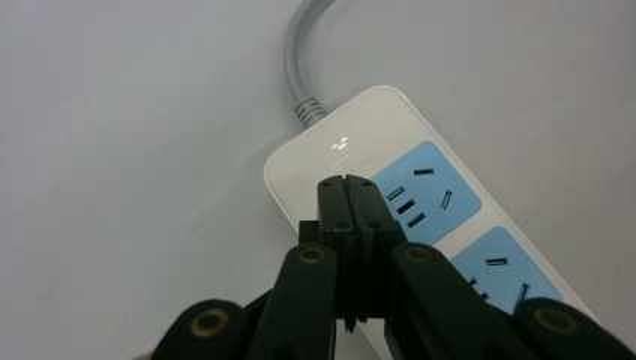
1. Do you think the surface at (369,255) or the strip located at (375,119) is closer to the camera?
The surface at (369,255)
2. Do you think the surface at (474,155) or the surface at (392,131) is closer to the camera?
The surface at (392,131)
3. Do you think the surface at (24,290) or the surface at (357,209) is closer to the camera?
The surface at (357,209)
4. Report the point-to-point distance between the strip located at (375,119) and the surface at (132,195).
5.1in
5. Work out how far the surface at (632,215) is from the camera's viewpoint.
5.8in
6. What depth would a depth sensor at the camera report for the surface at (132,195)?
6.7in
7. What's the straight distance from the surface at (357,209) over to the surface at (392,131)?
2.3in
8. How far from the surface at (632,215) is the surface at (24,290)?
11.6in
